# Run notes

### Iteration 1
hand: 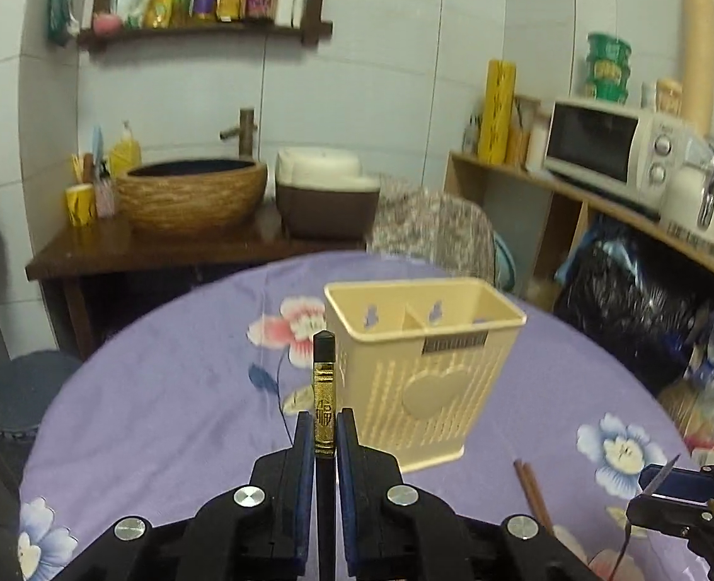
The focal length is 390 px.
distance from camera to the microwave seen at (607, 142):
0.815 m
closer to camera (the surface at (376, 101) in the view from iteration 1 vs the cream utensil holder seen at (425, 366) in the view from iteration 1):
the cream utensil holder seen at (425, 366) in the view from iteration 1

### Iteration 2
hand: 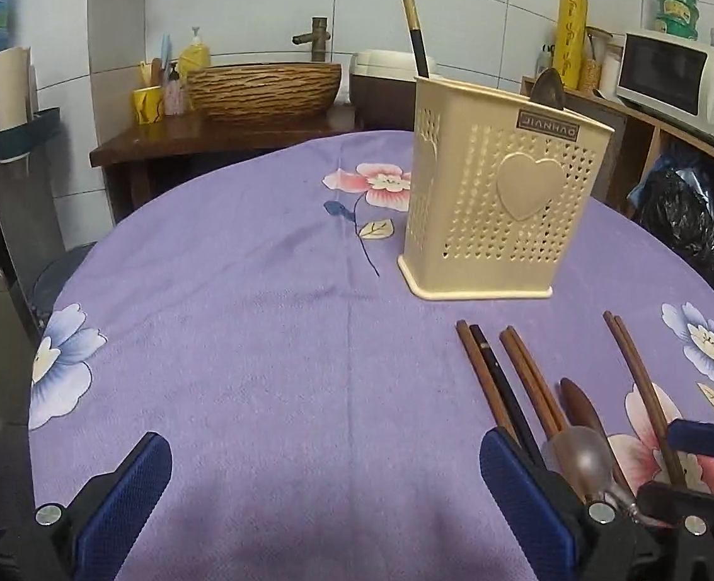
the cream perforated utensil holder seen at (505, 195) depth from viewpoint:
0.242 m
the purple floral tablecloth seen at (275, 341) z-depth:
0.232 m
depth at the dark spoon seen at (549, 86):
0.250 m
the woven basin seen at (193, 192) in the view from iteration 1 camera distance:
0.733 m
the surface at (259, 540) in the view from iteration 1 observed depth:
0.065 m
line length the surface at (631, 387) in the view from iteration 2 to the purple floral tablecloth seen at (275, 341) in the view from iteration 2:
0.257 m
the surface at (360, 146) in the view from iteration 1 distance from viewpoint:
1.252 m
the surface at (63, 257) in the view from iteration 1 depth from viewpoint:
0.668 m
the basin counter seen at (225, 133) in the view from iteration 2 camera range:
0.736 m
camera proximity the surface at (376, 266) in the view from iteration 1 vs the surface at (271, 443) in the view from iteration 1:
the surface at (271, 443) in the view from iteration 1
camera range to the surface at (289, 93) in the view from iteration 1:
1.095 m
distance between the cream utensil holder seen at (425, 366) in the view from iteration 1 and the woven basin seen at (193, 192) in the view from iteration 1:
0.664 m
